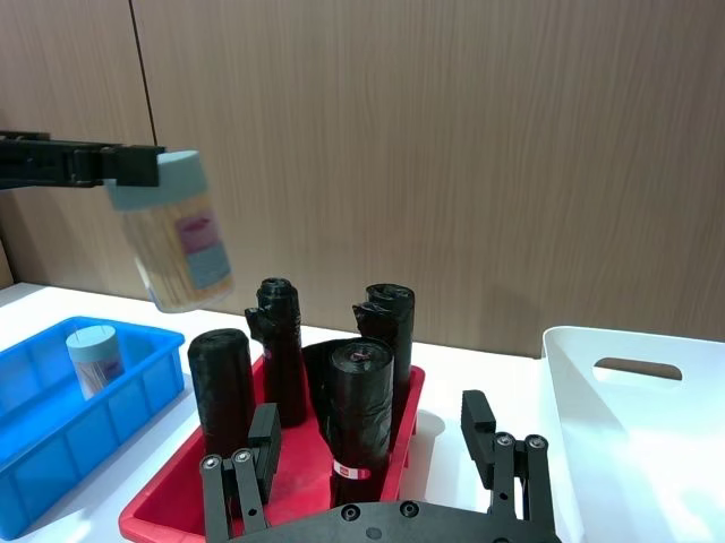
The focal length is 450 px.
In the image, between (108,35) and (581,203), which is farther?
(108,35)

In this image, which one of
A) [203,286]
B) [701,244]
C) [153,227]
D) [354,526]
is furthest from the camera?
[701,244]

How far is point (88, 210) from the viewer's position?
29.66 inches

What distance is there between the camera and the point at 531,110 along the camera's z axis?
1.645 ft

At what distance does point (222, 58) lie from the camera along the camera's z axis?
592mm

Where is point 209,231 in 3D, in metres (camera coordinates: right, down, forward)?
(-0.083, -0.022, 0.245)

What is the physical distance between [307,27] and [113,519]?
559mm

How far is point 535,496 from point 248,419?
10.80 inches

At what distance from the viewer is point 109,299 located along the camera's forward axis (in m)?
0.800

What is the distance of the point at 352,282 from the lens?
65.2 centimetres

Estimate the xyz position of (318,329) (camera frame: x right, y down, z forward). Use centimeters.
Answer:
(-6.5, 9.0, 69.6)

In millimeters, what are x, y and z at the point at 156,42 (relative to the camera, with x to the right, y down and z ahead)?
(-281, -318, 610)

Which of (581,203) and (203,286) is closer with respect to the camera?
(203,286)

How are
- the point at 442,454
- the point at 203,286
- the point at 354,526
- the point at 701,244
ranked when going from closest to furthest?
1. the point at 354,526
2. the point at 203,286
3. the point at 442,454
4. the point at 701,244

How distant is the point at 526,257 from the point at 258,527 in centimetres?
51.1

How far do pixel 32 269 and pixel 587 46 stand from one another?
978mm

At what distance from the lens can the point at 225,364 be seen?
1.066ft

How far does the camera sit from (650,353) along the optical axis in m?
0.432

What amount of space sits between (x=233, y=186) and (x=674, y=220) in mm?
566

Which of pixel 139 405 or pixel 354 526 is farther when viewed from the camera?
pixel 139 405

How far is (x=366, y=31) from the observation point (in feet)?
1.724

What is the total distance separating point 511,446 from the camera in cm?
13.2

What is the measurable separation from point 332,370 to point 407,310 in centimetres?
11.7
